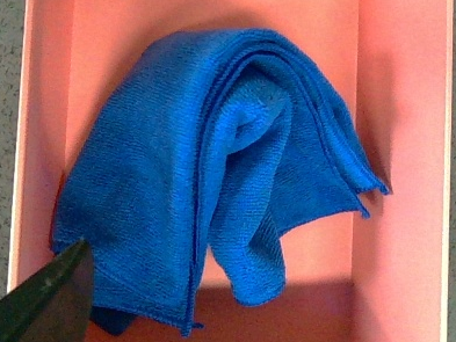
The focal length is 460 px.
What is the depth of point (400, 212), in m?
0.318
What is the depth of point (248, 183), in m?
0.287
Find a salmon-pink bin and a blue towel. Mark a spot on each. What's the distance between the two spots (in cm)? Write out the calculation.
Salmon-pink bin: pixel (407, 158), depth ~ 31.3 cm
Blue towel: pixel (210, 169), depth ~ 26.9 cm
Difference in the image plane ~ 13.2 cm
Depth difference = 31.3 - 26.9 = 4.4 cm
Straight-line distance = sqrt(difference in the image plane**2 + depth difference**2) = sqrt(13.2**2 + 4.4**2) = 13.9 cm
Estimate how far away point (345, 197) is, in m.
0.336
